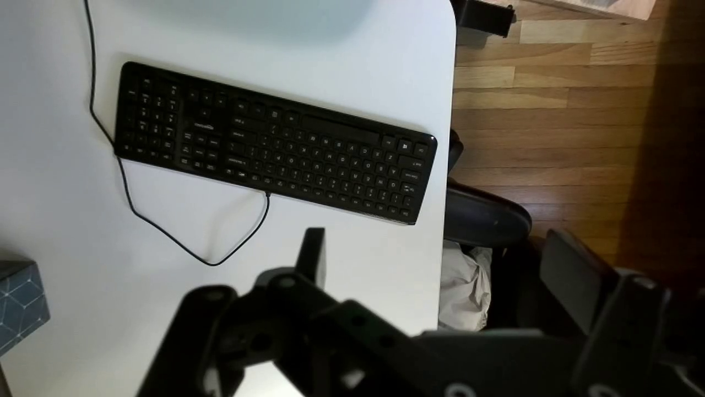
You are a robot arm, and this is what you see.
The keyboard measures 0.137 m across.
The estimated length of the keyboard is 0.450 m.
